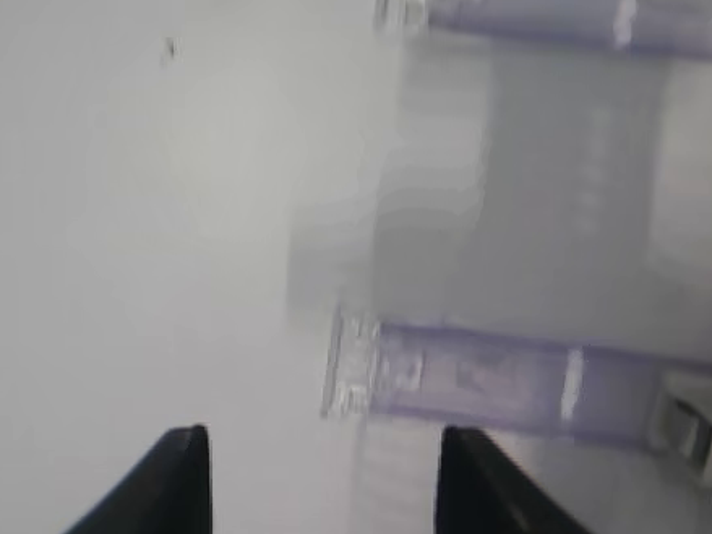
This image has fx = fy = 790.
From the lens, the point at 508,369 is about 26.4 cm away.
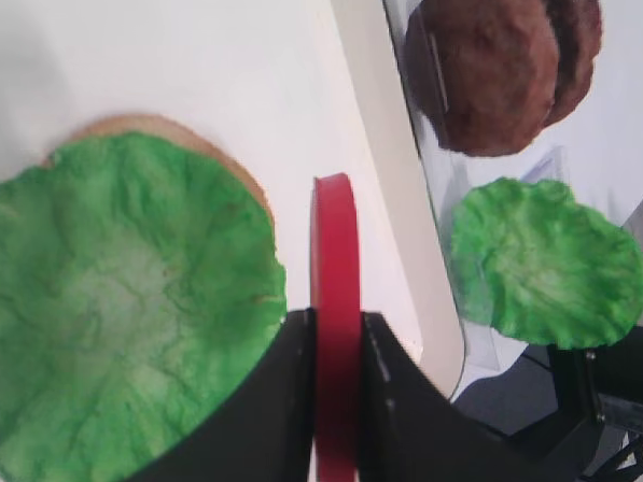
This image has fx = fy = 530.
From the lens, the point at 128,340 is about 18.3 cm away.
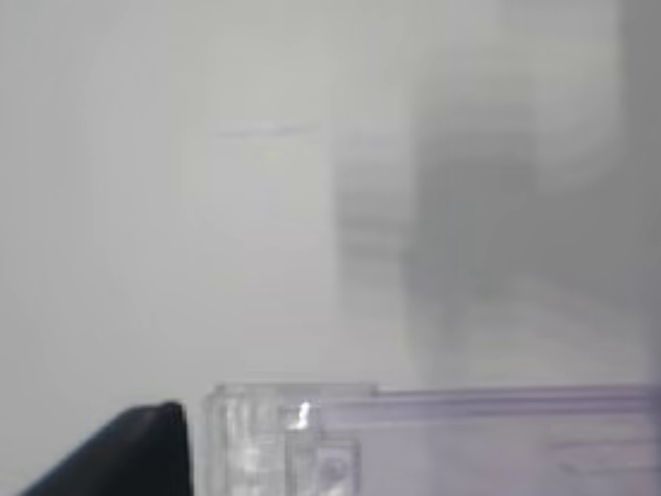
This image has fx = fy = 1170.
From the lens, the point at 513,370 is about 25.4 cm away.
